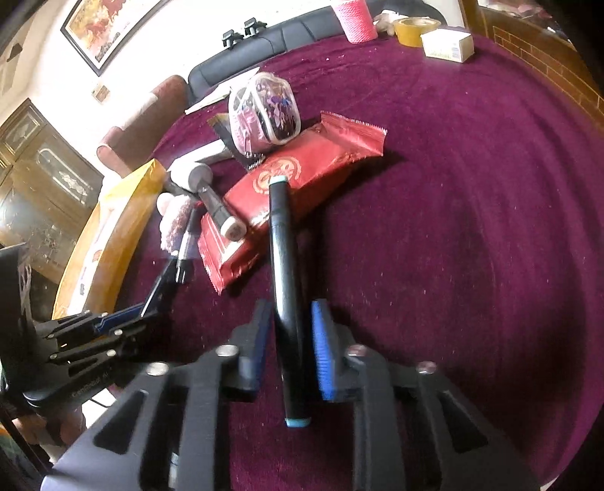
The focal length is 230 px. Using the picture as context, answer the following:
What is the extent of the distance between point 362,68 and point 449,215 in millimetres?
299

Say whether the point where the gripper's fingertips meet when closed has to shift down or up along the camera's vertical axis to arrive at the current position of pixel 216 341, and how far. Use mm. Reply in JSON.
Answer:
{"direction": "down", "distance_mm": 27}

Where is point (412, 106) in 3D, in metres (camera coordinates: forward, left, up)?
(0.177, -0.122, 0.142)

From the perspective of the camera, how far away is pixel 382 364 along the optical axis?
0.07 meters

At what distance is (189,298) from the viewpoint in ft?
0.57

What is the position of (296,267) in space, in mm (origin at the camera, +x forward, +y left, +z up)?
(119, -3, -10)

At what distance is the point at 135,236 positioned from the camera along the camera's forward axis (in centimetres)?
25.1

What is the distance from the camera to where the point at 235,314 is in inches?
5.76

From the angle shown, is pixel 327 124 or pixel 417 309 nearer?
pixel 417 309

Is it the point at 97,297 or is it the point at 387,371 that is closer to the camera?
the point at 387,371

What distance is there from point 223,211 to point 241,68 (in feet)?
5.00

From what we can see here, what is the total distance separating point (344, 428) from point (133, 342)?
0.15 metres

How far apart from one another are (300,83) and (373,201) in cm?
30.0

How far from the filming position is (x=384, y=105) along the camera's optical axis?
195 mm

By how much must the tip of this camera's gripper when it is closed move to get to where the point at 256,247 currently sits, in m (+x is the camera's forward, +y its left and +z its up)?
(0.026, 0.024, 0.036)

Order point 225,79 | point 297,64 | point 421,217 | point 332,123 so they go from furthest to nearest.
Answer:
1. point 225,79
2. point 297,64
3. point 332,123
4. point 421,217

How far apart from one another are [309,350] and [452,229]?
0.10 metres

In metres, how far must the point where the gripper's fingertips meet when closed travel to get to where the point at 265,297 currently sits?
0.02

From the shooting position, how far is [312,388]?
0.330 ft

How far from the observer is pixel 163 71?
127.1cm

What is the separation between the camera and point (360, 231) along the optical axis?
0.453ft

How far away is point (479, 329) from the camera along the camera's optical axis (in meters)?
0.08

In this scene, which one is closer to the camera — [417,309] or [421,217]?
[417,309]

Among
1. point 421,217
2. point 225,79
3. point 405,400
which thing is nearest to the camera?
point 405,400

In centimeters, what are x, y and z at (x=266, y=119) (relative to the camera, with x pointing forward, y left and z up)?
(16.2, 1.9, 10.1)

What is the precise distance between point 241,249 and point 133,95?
2363mm

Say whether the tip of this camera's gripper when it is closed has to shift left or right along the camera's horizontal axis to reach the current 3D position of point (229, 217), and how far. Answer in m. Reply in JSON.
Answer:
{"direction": "left", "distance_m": 0.040}
